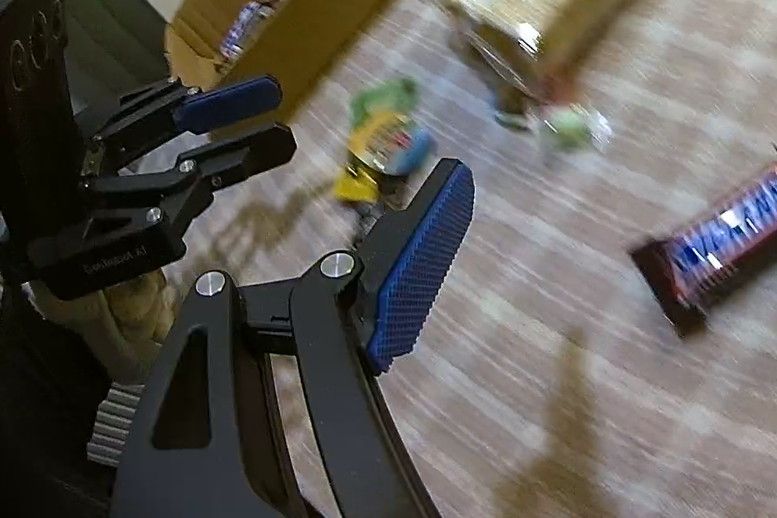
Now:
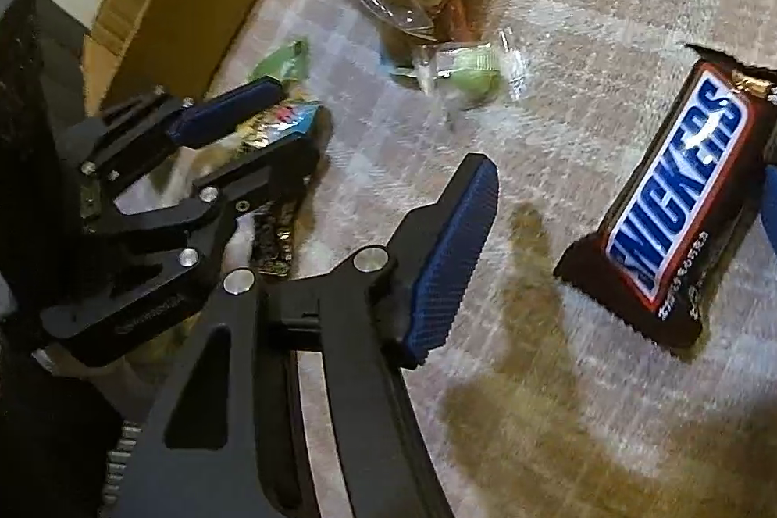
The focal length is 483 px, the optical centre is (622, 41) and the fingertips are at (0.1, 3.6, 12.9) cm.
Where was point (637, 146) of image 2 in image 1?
[684, 190]
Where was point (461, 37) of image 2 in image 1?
[563, 100]
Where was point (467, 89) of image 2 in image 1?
[562, 137]
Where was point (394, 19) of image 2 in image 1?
[519, 83]
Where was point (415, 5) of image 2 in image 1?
[536, 75]
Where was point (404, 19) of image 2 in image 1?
[525, 84]
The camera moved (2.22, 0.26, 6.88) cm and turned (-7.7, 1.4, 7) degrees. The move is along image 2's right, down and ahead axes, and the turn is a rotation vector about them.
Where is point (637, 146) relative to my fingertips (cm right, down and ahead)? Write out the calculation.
In image 1: (684, 190)
Lens distortion: small
With the camera's turn undone = (684, 190) rotated by (7.7, -1.4, -7) degrees = (684, 114)
Parallax in x = 684 - 637 = 47 px
Pixels from centre = 684 - 622 = 62 px
Depth = (focal length × move right - pixels from centre × move ahead) / parallax = (483 × 2.22 - 62 × 6.88) / 47 = (1072.26 - 426.56) / 47 = 645.7 / 47 = 13.7 cm
Right of the camera = (x - centre x) × depth / focal length = (637 - 622) × 13.7 / 483 = 0.4 cm
Down from the camera = (y - centre y) × depth / focal length = (146 - 41) × 13.7 / 483 = 3.0 cm
Offset = (right, down, depth) - fingertips = (0.4, 3.0, 13.7) - (0.1, 3.6, 12.9) = (0.3, -0.6, 0.8) cm
Between the fingers? maybe
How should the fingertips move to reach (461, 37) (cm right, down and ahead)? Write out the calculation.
In image 1: (563, 100)
Lens distortion: small
With the camera's turn undone = (563, 100) rotated by (7.7, -1.4, -7) degrees = (555, 42)
Parallax in x = 555 - 461 = 94 px
Pixels from centre = 555 - 622 = -67 px
Depth = (focal length × move right - pixels from centre × move ahead) / parallax = (483 × 2.22 - (-67) × 6.88) / 94 = (1072.26 - (-460.96)) / 94 = 1533.22 / 94 = 16.3 cm
Right of the camera ≈ -5.7 cm
Down from the camera ≈ -0.1 cm
Offset = (right, down, depth) - fingertips = (-5.7, -0.1, 16.3) - (0.1, 3.6, 12.9) = (-5.8, -3.7, 3.4) cm
Between the fingers? no
